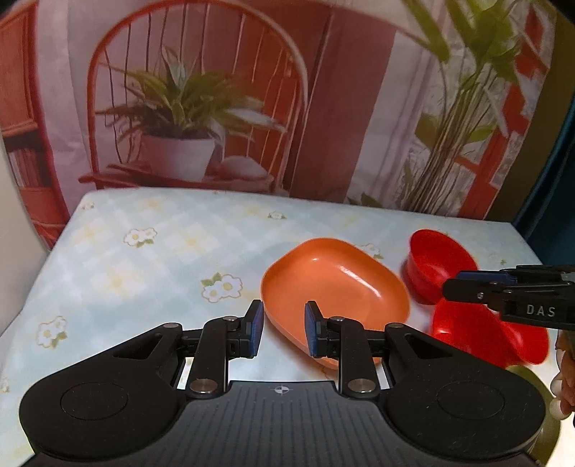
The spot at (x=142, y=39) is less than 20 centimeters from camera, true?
no
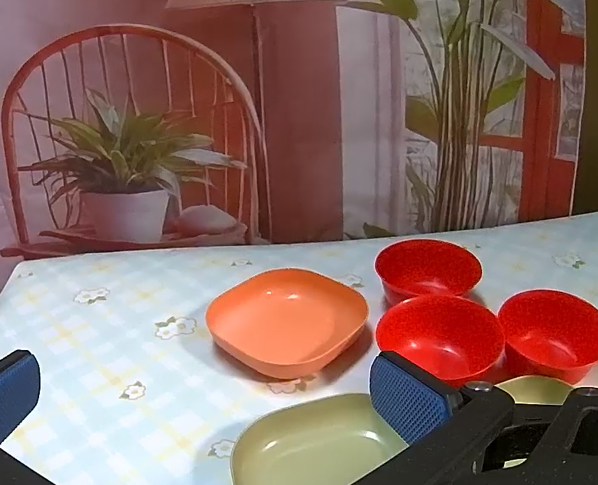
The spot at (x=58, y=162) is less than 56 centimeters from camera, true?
no
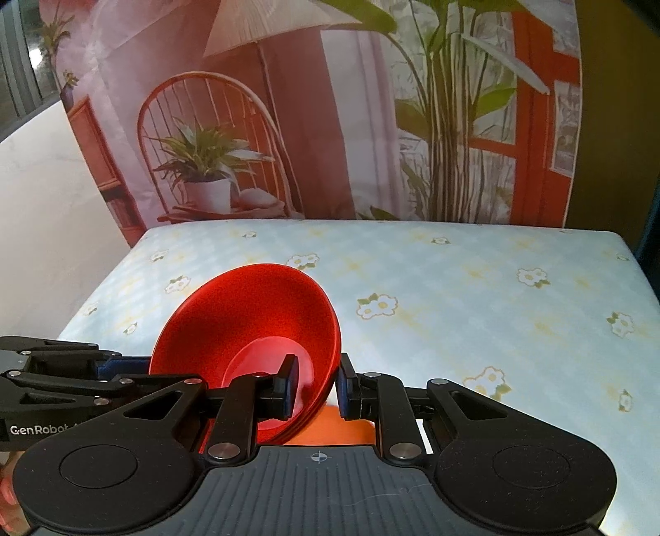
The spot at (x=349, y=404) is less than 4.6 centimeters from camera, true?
no
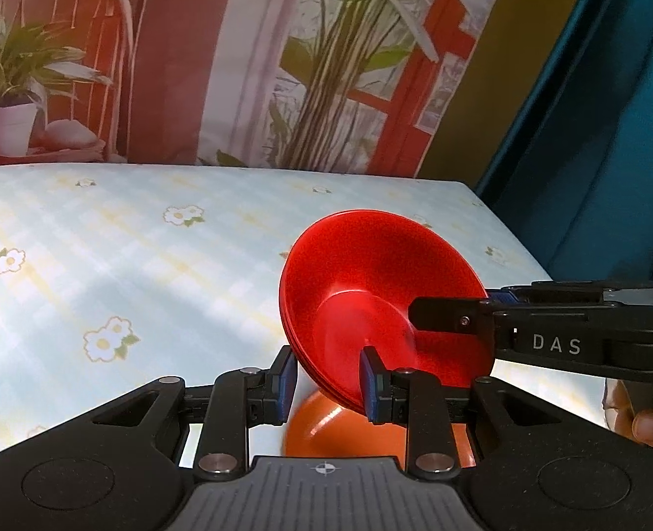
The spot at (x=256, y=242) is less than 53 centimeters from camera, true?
yes
